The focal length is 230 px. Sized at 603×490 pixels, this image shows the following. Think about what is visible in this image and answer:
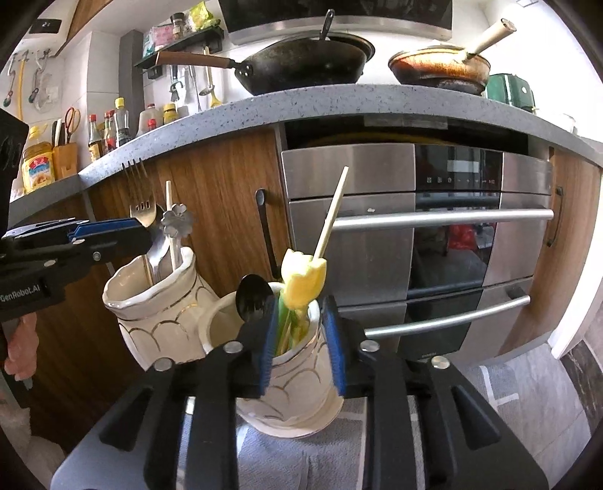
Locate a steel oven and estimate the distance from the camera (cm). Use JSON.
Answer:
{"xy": [433, 234], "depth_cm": 35.1}

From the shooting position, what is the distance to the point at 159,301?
0.12 meters

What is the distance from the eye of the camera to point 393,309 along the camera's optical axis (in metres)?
0.41

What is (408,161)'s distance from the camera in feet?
1.00

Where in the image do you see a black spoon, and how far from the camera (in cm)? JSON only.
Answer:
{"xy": [253, 298], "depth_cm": 16.5}

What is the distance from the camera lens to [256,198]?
35.0 cm

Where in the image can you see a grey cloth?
(509, 407)

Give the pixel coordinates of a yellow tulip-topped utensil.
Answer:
[303,281]

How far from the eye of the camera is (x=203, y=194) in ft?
1.16

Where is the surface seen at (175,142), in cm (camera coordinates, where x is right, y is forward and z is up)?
(-18.7, 29.0, 15.9)

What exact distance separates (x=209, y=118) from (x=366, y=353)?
0.33 metres

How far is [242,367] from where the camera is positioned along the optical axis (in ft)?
0.23

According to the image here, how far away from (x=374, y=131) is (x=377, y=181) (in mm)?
141

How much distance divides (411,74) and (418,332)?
625mm

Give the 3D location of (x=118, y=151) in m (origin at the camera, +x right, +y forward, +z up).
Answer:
(-0.325, 0.297, 0.173)

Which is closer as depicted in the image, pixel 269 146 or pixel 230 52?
pixel 269 146

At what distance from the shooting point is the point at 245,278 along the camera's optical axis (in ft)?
0.54

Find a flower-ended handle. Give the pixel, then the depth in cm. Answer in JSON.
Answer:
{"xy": [176, 222], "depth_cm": 16.5}

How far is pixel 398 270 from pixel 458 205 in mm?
160

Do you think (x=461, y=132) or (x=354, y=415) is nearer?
(x=354, y=415)

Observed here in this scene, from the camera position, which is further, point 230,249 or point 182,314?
point 230,249

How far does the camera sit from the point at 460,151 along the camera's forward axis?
0.934ft
